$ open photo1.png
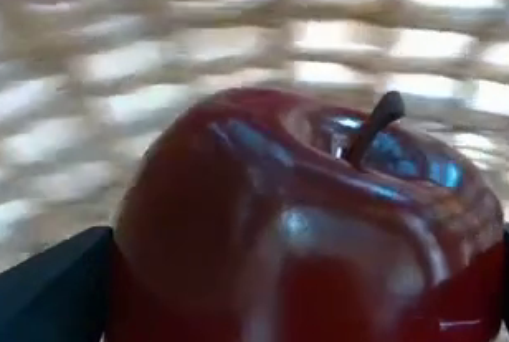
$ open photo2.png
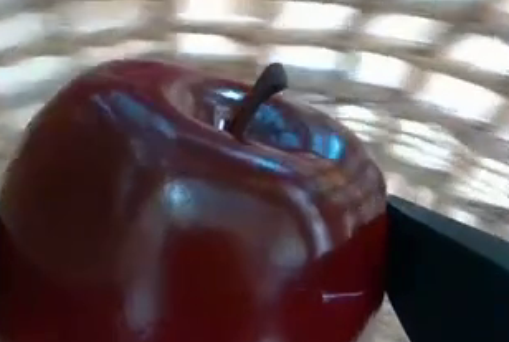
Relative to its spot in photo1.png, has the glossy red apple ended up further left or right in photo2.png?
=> Left.
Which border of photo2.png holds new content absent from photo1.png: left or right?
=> Right.
